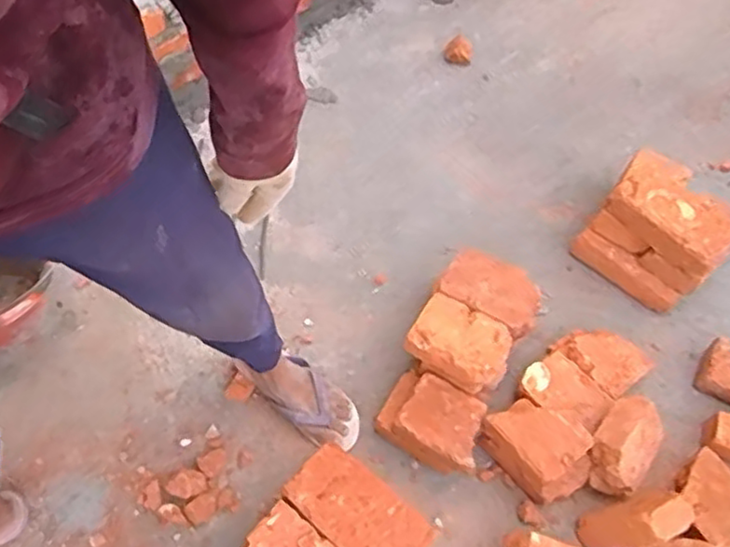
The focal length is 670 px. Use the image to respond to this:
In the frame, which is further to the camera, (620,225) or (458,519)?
(620,225)

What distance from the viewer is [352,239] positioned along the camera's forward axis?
4.448 feet

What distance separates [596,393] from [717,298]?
1.184 feet

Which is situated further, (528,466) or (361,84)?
(361,84)

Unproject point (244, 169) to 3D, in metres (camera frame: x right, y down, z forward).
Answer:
(-0.105, -0.090, 0.568)

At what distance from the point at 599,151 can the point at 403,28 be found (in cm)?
54.7

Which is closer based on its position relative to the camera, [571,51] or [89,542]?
[89,542]

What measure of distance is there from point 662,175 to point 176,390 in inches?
37.07

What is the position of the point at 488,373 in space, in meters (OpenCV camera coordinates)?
(0.182, 0.152, 1.056)

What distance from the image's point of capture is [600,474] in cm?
107.8

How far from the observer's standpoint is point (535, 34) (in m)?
1.743

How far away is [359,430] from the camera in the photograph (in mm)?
1131

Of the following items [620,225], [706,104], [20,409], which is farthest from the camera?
[706,104]

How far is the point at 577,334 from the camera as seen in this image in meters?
1.217

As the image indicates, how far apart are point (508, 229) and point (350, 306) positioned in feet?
1.228

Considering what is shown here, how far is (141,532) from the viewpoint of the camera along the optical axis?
3.309 feet

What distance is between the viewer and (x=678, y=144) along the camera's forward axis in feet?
4.949

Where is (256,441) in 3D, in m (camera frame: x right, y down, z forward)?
(-0.186, 0.284, 1.115)

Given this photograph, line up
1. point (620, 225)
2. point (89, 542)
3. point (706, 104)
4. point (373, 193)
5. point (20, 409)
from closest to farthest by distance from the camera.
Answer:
point (89, 542) < point (20, 409) < point (620, 225) < point (373, 193) < point (706, 104)

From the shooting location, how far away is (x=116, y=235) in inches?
21.60

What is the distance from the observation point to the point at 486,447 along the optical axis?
1108 mm

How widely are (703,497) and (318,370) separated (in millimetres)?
608

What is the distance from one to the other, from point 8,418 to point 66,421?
9.8cm
